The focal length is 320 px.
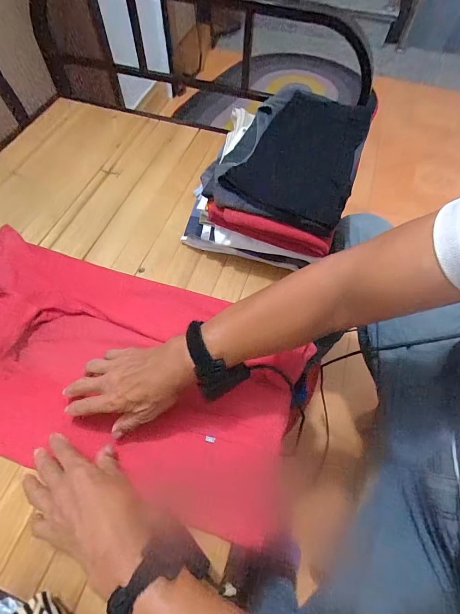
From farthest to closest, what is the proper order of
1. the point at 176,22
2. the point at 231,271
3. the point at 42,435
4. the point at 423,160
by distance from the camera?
the point at 176,22 → the point at 423,160 → the point at 231,271 → the point at 42,435

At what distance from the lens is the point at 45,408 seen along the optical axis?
0.49 m

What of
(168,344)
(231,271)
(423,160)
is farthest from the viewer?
(423,160)

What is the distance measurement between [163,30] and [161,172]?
6.178 feet

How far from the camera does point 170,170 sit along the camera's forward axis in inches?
33.70

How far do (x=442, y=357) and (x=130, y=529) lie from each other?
0.45 meters

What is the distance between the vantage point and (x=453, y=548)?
1.097 feet

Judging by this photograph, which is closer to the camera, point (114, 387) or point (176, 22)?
point (114, 387)

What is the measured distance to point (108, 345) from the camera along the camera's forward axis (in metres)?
0.54

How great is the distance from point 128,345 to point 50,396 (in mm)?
135

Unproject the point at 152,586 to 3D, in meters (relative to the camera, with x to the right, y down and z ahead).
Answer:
(-0.064, 0.229, 0.266)

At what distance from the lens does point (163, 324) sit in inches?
21.67

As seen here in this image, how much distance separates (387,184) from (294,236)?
1141 mm

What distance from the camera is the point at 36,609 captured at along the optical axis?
34.4 cm

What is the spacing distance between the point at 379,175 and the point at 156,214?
1106 millimetres

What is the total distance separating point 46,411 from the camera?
48.8 centimetres

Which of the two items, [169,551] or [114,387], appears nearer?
[169,551]

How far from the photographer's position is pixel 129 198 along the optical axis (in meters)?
0.81

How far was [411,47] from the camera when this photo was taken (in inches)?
81.30

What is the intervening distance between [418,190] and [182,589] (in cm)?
153.5

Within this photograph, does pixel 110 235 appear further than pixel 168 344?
Yes

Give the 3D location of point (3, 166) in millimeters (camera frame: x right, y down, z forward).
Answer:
(-526, -327, 754)

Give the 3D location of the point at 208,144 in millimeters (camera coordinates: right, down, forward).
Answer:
(-58, -439, 879)
